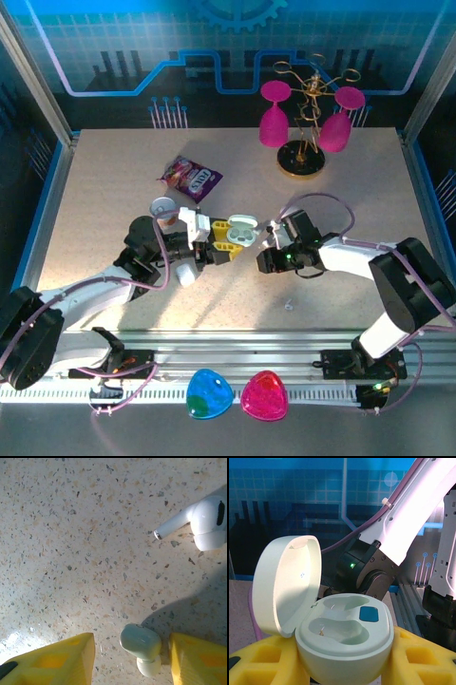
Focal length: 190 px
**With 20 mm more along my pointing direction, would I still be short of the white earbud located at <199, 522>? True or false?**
false

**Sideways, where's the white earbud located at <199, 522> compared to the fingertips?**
27 mm to the right to line up with the white earbud located at <199, 522>.

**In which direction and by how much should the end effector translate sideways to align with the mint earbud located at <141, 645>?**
5 mm to the right, roughly.

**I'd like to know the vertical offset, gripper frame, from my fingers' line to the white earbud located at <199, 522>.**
58 mm up relative to the gripper axis.

